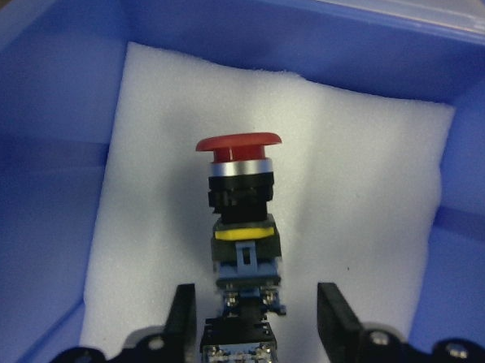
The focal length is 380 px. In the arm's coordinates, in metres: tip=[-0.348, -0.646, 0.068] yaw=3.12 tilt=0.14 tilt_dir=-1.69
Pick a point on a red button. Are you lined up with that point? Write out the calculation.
Red button: pixel (238, 186)
Going straight down, the gripper lands at: (254, 298)
Gap right in the image ~ -0.006 m
Gap up in the image ~ 0.050 m
Image right, in the arm's axes = (cos(yaw), sin(yaw)) = (cos(3.12), sin(3.12)) = (-1.000, 0.022)
Image up, in the arm's axes = (-sin(yaw), cos(yaw)) = (-0.022, -1.000)
Move = gap right * image right + gap up * image up = -0.006 * (-1.000, 0.022) + 0.050 * (-0.022, -1.000) = (0.005, -0.050) m
Target = tip + move = (-0.348, -0.646) + (0.005, -0.050) = (-0.343, -0.696) m
Distance to move = sqrt(0.005**2 + (-0.050)**2) = 0.050 m
Lined up (within 0.02 m)? 0.050 >= 0.02, so no
